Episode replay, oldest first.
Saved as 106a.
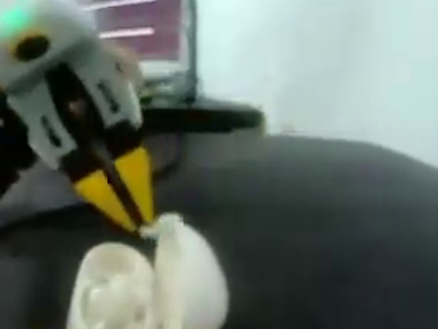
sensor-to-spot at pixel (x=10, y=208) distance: 0.233 m
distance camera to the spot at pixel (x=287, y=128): 1.238 m
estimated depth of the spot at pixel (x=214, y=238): 0.223 m
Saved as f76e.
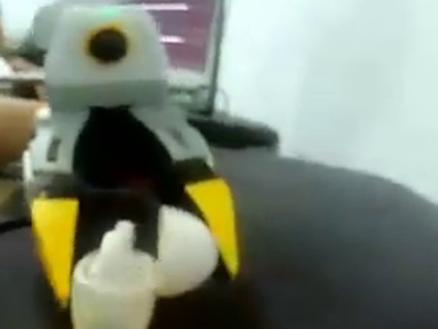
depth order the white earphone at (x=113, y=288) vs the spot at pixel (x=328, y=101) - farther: the spot at pixel (x=328, y=101)
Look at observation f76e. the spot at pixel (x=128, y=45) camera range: 0.179 m
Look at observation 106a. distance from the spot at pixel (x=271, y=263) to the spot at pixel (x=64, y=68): 0.190 m
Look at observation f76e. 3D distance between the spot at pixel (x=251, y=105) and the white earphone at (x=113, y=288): 1.709 m
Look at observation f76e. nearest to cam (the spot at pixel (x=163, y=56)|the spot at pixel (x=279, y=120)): the spot at pixel (x=163, y=56)
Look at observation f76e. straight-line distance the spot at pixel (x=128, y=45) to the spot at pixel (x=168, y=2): 0.599 m
